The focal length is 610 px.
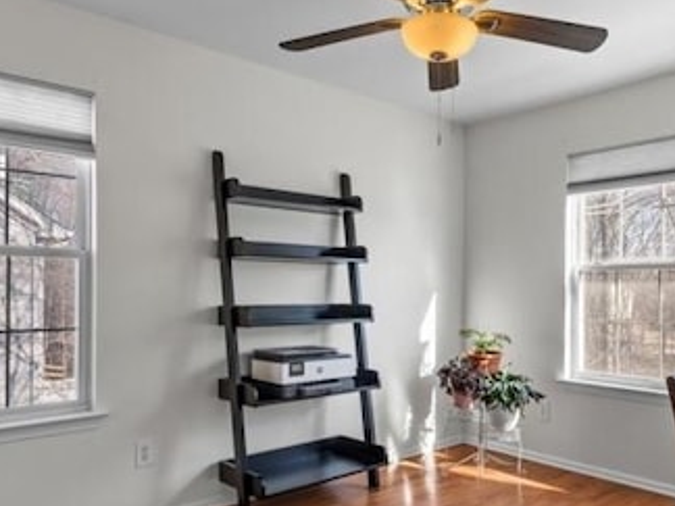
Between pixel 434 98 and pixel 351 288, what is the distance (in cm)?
138

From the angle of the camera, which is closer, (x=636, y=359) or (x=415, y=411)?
(x=636, y=359)

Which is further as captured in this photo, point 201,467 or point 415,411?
point 415,411

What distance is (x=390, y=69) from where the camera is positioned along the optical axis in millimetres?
3442

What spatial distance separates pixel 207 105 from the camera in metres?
3.32

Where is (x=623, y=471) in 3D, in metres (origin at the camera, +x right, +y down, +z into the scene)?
(1.69, 1.29, 3.31)

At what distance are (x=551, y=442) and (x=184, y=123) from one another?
2909mm

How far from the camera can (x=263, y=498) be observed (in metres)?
2.97

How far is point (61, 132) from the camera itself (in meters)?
2.95

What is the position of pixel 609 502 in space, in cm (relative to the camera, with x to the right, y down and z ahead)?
(146, 134, 301)

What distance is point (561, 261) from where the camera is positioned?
378 centimetres

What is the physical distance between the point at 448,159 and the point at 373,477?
2281 mm

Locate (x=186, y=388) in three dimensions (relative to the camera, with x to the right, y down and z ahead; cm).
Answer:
(-74, 69, 318)

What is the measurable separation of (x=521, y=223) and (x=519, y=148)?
0.52 m

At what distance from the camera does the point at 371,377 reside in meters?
3.44

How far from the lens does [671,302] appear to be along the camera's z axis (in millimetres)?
3250

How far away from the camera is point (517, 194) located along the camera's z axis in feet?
13.4

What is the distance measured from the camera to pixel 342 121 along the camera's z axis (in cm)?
382

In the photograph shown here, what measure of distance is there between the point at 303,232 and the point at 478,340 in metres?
1.40

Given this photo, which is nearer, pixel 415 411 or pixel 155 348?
pixel 155 348

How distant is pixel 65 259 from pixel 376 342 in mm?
1814
